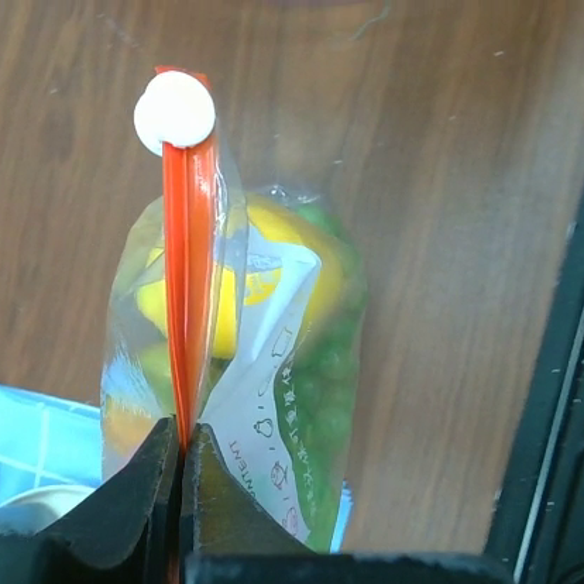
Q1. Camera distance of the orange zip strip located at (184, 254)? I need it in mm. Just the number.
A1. 120

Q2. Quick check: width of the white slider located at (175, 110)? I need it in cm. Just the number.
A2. 1.7

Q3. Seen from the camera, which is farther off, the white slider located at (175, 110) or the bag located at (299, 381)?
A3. bag

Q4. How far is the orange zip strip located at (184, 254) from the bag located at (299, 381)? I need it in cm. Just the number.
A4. 8.7

